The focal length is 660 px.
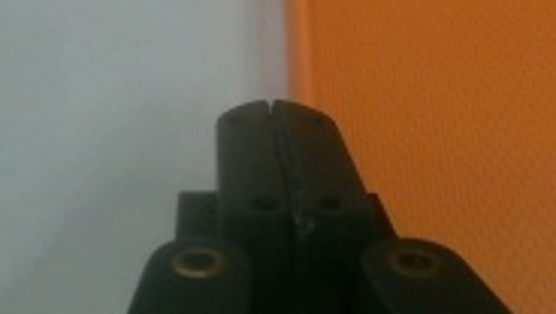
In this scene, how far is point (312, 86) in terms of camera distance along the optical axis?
125 millimetres

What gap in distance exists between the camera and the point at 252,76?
133 mm

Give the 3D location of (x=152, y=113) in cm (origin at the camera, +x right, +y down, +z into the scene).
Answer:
(-2.5, -0.9, 12.6)

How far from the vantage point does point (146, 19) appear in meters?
0.134

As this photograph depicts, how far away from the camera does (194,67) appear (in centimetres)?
13.1

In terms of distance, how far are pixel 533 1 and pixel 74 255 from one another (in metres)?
0.111

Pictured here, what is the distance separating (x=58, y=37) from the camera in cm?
12.9

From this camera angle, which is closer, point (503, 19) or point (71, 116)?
point (71, 116)

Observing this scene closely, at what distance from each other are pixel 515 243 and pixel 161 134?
6.5cm

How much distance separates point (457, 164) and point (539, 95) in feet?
0.088

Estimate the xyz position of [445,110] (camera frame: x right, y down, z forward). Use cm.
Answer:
(3.2, -0.9, 13.1)

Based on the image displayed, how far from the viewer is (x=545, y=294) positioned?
0.114 metres

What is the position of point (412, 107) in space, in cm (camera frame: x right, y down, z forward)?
(2.6, -1.0, 13.0)

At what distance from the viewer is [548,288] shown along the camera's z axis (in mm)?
115

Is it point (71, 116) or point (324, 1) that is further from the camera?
point (324, 1)

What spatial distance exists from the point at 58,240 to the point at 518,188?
0.082 m

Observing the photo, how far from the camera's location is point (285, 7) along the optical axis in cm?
14.1

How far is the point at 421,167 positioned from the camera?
0.123 m

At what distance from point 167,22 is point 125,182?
0.037 metres
